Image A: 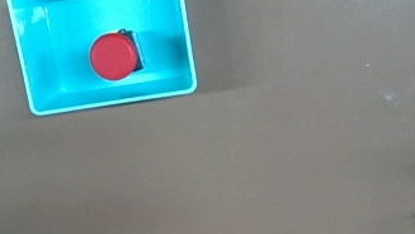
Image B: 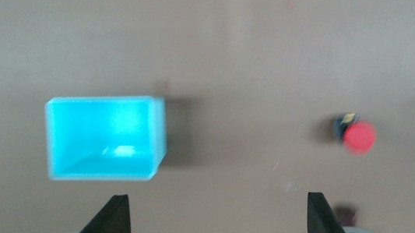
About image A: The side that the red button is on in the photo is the left.
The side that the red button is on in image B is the right.
